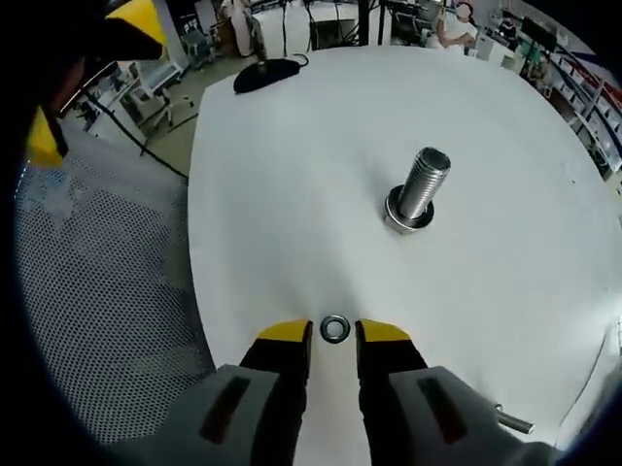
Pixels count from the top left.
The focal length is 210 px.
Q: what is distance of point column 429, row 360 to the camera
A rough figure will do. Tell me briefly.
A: It's roughly 11cm from the lens.
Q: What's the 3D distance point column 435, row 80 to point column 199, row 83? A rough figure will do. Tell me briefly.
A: My estimate is 361cm.
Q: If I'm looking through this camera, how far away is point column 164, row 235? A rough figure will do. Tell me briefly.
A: 16cm.
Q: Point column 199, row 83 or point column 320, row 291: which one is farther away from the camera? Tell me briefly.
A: It's point column 199, row 83.
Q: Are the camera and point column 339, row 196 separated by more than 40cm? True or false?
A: False
